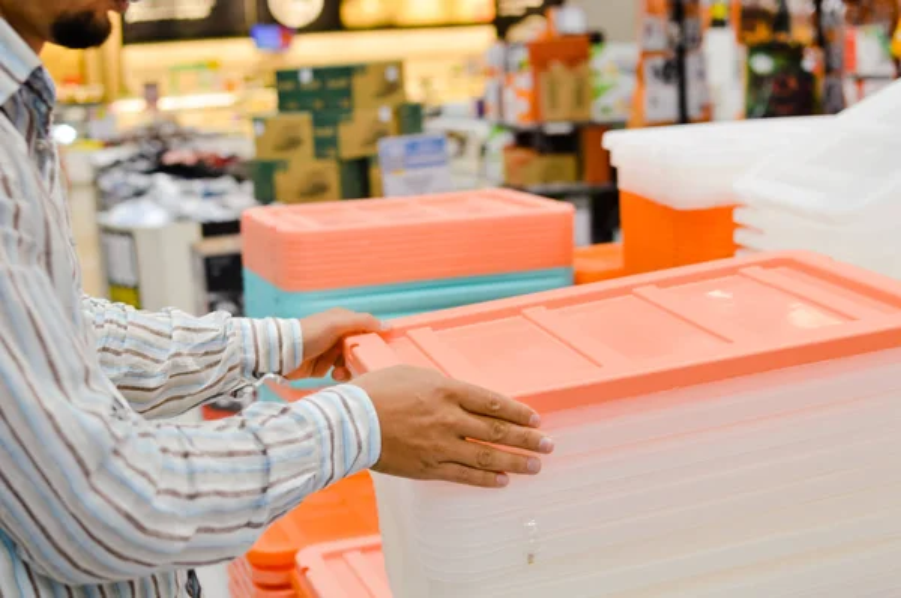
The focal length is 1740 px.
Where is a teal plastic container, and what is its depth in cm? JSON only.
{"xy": [400, 295], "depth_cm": 276.7}
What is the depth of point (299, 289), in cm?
273.7
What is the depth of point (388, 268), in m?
2.760
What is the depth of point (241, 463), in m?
1.830
